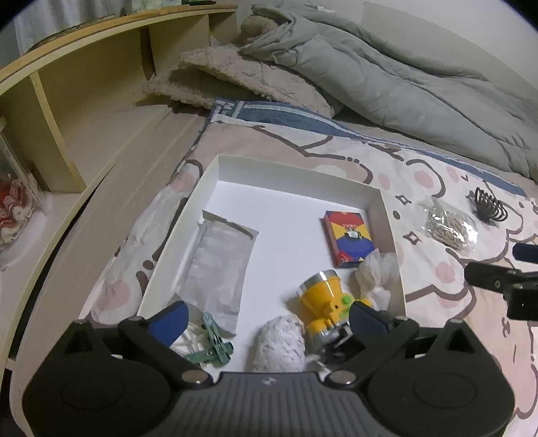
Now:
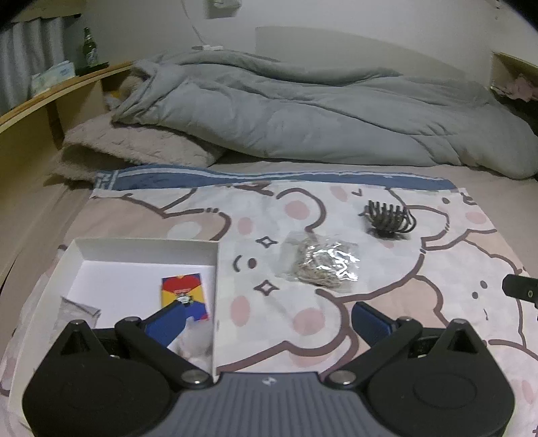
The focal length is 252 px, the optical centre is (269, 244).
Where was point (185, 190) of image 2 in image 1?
[321, 135]
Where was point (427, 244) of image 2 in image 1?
[509, 235]
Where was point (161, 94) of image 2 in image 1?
[301, 41]
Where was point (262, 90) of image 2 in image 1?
[381, 63]
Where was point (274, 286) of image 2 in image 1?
[418, 238]
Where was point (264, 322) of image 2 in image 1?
[415, 266]
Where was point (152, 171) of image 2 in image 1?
[286, 110]
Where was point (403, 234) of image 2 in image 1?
[495, 222]
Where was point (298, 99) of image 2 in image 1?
[411, 80]
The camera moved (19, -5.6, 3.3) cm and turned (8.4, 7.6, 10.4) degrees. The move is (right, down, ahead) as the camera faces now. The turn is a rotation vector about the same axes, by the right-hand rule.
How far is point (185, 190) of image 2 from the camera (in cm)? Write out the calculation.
Match in image 1: (321, 135)
Lens distortion: too large to triangulate
Estimated depth ≈ 52.1 cm
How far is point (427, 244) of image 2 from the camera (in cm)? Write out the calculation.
Match in image 1: (509, 235)
Lens distortion: too large to triangulate
Estimated depth ≈ 42.5 cm
